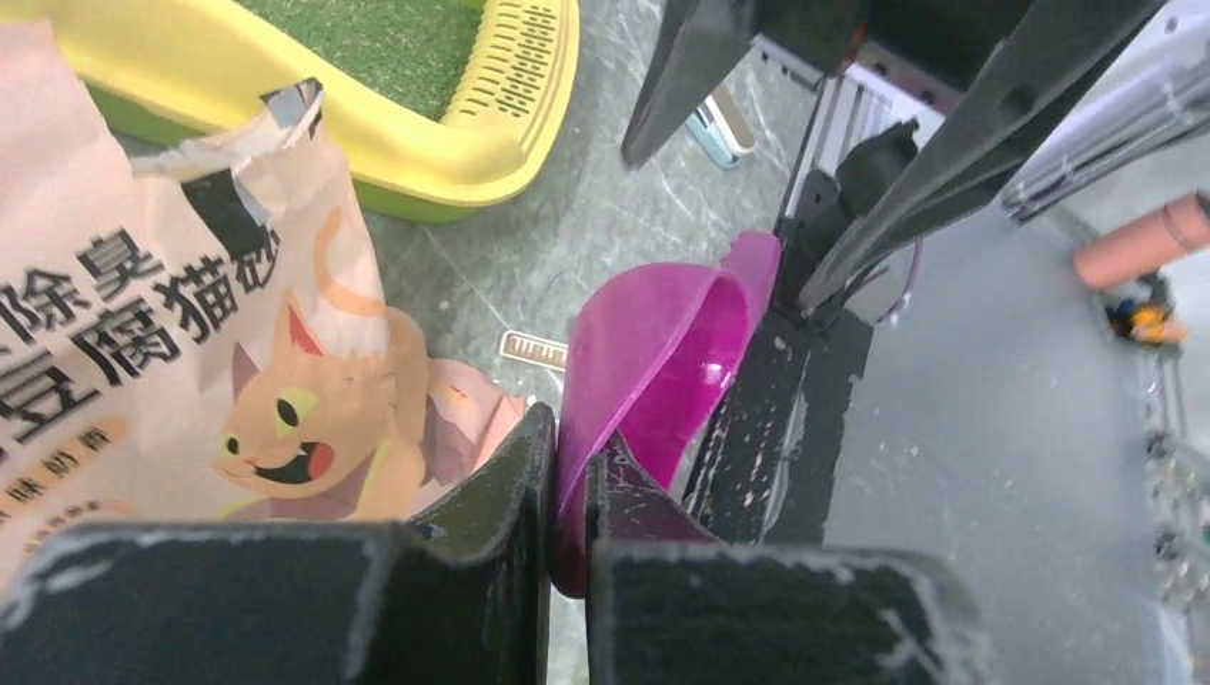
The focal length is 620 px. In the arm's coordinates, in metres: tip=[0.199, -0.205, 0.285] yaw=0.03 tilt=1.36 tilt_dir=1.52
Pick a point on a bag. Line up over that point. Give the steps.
Bag: pixel (224, 388)
Where the gripper would land: (578, 418)
Gap right in the image ~ -0.106 m
Gap up in the image ~ 0.041 m
Image right, in the arm's axes = (cos(yaw), sin(yaw)) = (cos(0.03), sin(0.03)) = (1.000, 0.030)
Image up, in the arm's axes = (-sin(yaw), cos(yaw)) = (-0.030, 1.000)
Move = gap right * image right + gap up * image up = -0.106 * (1.000, 0.030) + 0.041 * (-0.030, 1.000) = (-0.107, 0.038) m
Goal = tip + move = (0.199, -0.205) + (-0.107, 0.038) = (0.092, -0.167) m
Distance to move = sqrt((-0.107)**2 + 0.038**2) = 0.114 m
Already lined up (within 0.02 m)? 0.114 >= 0.02, so no
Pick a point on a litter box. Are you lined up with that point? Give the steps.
Litter box: pixel (179, 60)
Where the gripper would land: (578, 418)
Gap right in the image ~ -0.183 m
Gap up in the image ~ 0.237 m
Image right, in the arm's axes = (cos(yaw), sin(yaw)) = (cos(0.03), sin(0.03)) = (1.000, 0.030)
Image up, in the arm's axes = (-sin(yaw), cos(yaw)) = (-0.030, 1.000)
Move = gap right * image right + gap up * image up = -0.183 * (1.000, 0.030) + 0.237 * (-0.030, 1.000) = (-0.190, 0.232) m
Goal = tip + move = (0.199, -0.205) + (-0.190, 0.232) = (0.009, 0.027) m
Distance to move = sqrt((-0.190)**2 + 0.232**2) = 0.300 m
Lined up (within 0.02 m)? 0.300 >= 0.02, so no
